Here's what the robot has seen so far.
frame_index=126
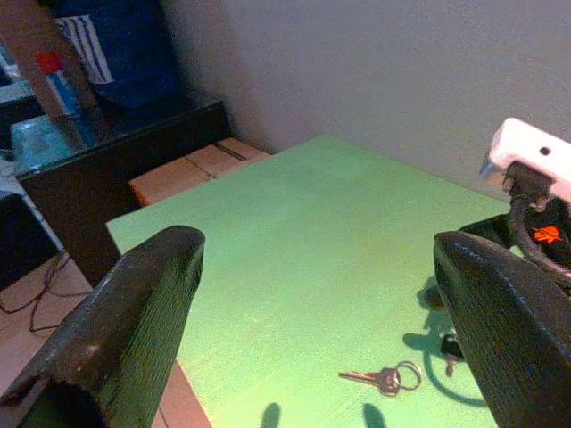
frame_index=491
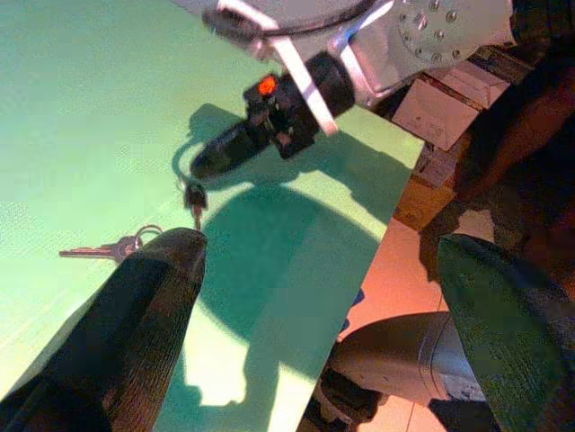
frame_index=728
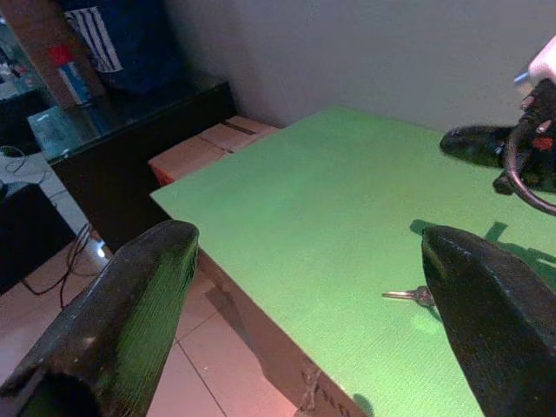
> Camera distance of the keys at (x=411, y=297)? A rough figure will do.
36 cm
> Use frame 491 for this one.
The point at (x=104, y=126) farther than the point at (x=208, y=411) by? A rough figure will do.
10 cm
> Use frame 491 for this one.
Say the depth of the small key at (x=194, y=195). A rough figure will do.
30 cm
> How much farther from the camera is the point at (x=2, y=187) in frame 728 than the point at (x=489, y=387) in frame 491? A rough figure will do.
118 cm
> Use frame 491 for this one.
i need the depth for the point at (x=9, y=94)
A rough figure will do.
31 cm
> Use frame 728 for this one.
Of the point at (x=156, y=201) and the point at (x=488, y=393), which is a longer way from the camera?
The point at (x=156, y=201)
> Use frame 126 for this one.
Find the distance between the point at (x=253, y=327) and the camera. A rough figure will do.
37 cm
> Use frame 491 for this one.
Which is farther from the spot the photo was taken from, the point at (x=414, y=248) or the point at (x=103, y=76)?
The point at (x=414, y=248)
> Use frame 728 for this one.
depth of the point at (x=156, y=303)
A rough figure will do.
7 cm
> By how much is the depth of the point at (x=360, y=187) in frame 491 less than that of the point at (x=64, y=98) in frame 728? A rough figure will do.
72 cm
